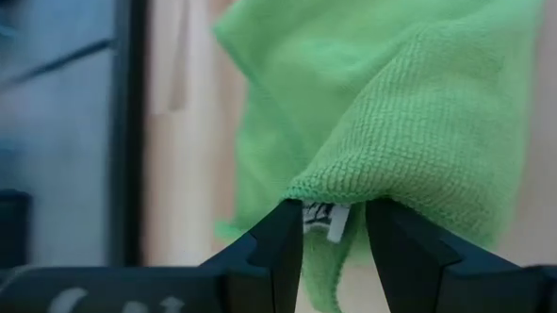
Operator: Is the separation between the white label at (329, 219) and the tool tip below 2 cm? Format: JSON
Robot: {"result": true}
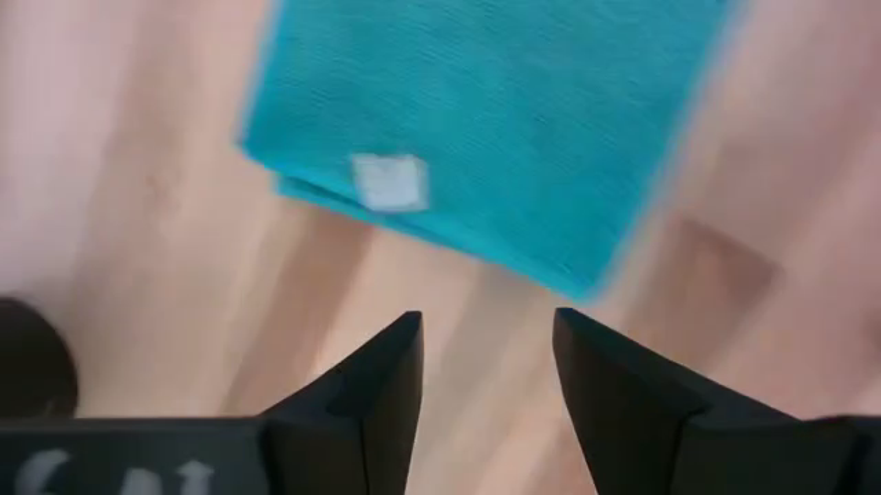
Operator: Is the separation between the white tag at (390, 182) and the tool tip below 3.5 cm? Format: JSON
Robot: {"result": false}
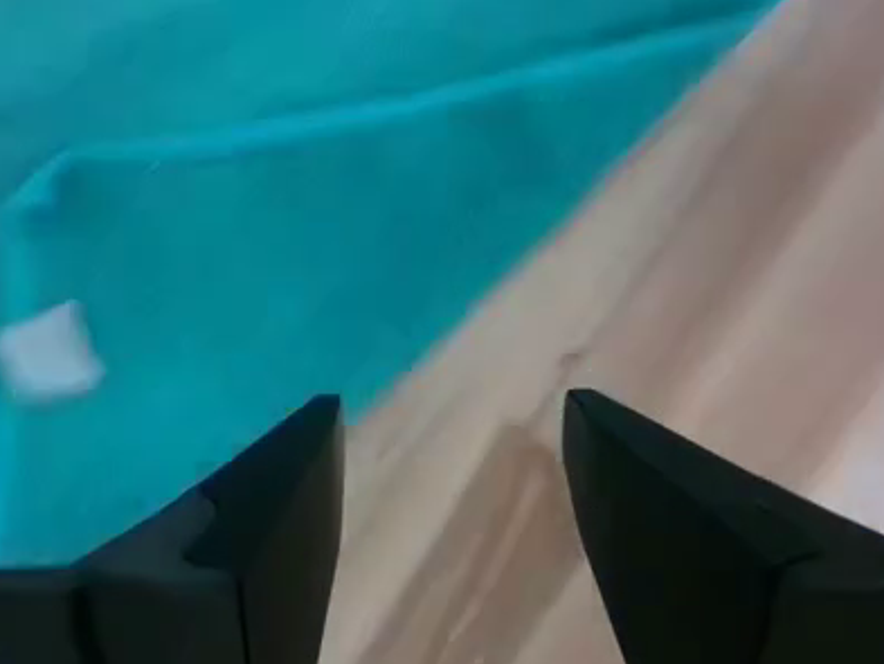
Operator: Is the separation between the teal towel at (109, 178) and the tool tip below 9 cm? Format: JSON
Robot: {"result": false}
